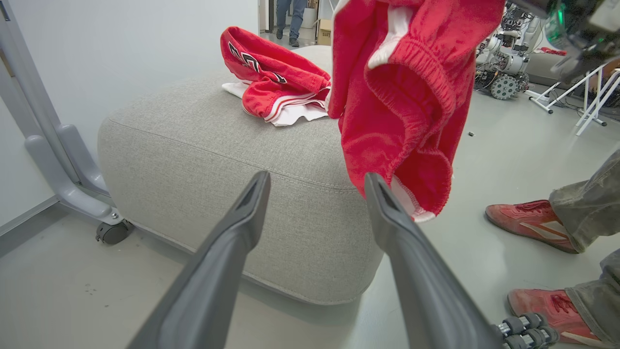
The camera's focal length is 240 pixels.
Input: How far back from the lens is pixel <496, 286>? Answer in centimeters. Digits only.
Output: 56.2
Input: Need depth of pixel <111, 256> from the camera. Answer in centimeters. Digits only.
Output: 52.7
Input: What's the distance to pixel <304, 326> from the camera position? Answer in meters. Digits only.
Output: 0.461
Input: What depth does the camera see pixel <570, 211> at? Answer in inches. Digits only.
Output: 22.7
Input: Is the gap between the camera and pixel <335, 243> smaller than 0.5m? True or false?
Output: True.
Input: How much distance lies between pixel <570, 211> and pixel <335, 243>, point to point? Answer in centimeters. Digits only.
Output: 68.3
